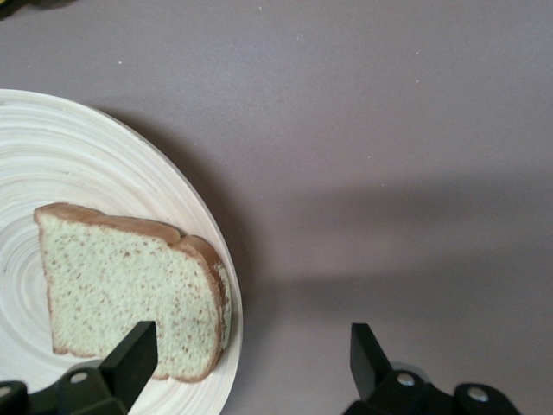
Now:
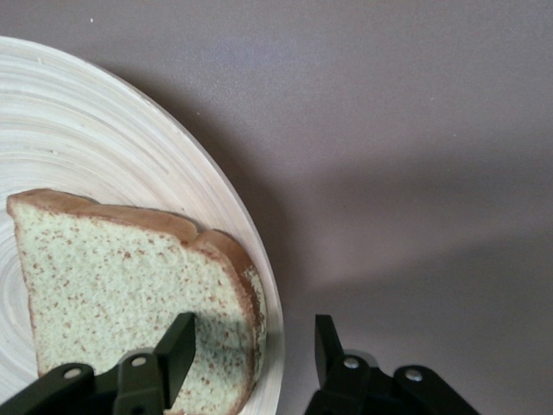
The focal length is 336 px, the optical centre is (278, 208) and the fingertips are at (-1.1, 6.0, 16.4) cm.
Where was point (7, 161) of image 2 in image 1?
[32, 179]
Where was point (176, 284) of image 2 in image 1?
[164, 275]
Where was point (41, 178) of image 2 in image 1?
[60, 193]
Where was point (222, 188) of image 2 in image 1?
[196, 205]
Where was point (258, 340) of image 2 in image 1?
[223, 315]
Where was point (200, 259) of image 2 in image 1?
[182, 256]
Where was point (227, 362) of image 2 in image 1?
[201, 333]
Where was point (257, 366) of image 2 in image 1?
[224, 335]
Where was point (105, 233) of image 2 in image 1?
[111, 237]
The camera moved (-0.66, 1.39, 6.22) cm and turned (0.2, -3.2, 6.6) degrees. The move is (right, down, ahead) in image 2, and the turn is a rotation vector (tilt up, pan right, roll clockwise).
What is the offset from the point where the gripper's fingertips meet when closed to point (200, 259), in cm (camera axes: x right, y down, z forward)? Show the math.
In image 1: (182, 256)
Lens distortion: small
Corrected for the turn = (182, 256) rotated by (-0.2, 3.2, -6.6) degrees = (208, 266)
Parallax in x = 208 − 200 = 8 px, too small to triangulate
Depth by eye ≈ 14.8 cm
Right of the camera = (x − centre x) × depth / focal length = (200 − 278) × 14.8 / 336 = -3.4 cm
Down from the camera = (y − centre y) × depth / focal length = (259 − 208) × 14.8 / 336 = 2.2 cm
From the fingertips = (right, down, depth) − fingertips = (-3.4, 2.2, 14.8) − (-1.1, 6.0, 16.4) = (-2.3, -3.8, -1.6) cm
Is that point where the fingertips would close? no
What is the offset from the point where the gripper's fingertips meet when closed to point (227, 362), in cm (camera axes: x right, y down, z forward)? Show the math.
In image 1: (201, 333)
Lens distortion: small
Corrected for the turn = (201, 333) rotated by (-0.2, 3.2, -6.6) degrees = (235, 340)
Parallax in y = 340 − 362 = -22 px
Pixels from centre = 340 − 208 = 132 px
Depth = (focal length × move down − pixels from centre × move ahead) / parallax = (336 × 1.39 − 132 × 6.22) / (-22) = (467.04 − 821.04) / (-22) = -354 / (-22) = 16.1 cm
Right of the camera = (x − centre x) × depth / focal length = (227 − 278) × 16.1 / 336 = -2.4 cm
Down from the camera = (y − centre y) × depth / focal length = (362 − 208) × 16.1 / 336 = 7.4 cm
From the fingertips = (right, down, depth) − fingertips = (-2.4, 7.4, 16.1) − (-1.1, 6.0, 16.4) = (-1.3, 1.4, -0.3) cm
Is that point where the fingertips would close? maybe
